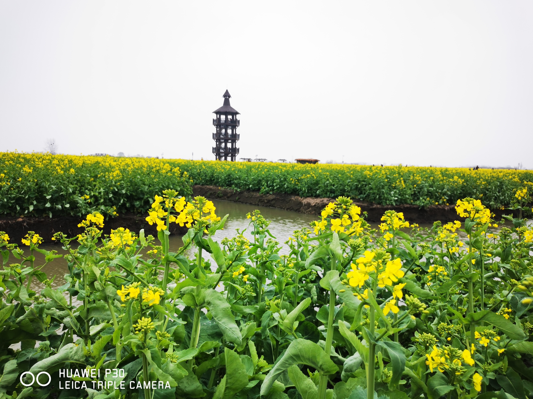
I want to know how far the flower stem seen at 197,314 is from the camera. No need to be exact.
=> around 80 cm
